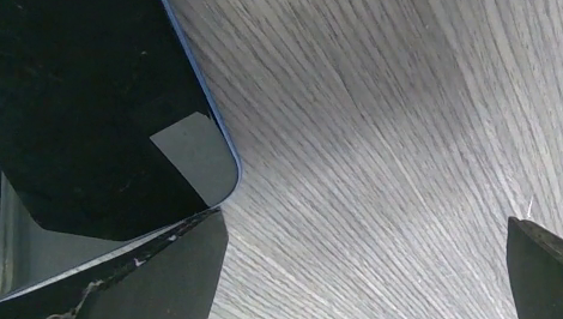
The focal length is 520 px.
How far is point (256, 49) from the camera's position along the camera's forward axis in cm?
12.7

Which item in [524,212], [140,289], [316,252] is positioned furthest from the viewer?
[524,212]

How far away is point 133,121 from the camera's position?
125 mm

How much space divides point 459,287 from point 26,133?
17.9 centimetres

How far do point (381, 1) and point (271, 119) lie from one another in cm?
4.2

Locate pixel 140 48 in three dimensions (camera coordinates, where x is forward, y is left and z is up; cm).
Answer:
(11.5, 2.9, 2.3)

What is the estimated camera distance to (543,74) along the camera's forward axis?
15.9cm

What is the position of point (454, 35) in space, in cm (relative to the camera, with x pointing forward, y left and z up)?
(14.0, -4.8, 3.5)

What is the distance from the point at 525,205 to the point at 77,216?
6.39 inches

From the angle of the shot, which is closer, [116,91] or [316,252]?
[116,91]

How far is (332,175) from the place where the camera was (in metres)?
0.159

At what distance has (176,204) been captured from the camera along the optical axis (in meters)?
0.144

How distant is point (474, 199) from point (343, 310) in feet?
0.224

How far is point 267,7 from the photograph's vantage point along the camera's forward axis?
0.122 m

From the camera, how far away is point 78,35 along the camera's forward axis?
0.363 ft

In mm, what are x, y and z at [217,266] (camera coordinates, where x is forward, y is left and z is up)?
(150, 17, -30)

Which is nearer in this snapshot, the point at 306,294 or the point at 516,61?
the point at 516,61

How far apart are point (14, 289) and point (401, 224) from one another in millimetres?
118

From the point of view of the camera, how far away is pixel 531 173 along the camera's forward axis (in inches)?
7.40

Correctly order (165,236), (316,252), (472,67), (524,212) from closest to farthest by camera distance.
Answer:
(165,236)
(472,67)
(316,252)
(524,212)

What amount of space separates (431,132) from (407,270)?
0.222 ft

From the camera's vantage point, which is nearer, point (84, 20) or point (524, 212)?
point (84, 20)

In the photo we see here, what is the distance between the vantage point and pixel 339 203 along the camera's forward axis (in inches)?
6.60
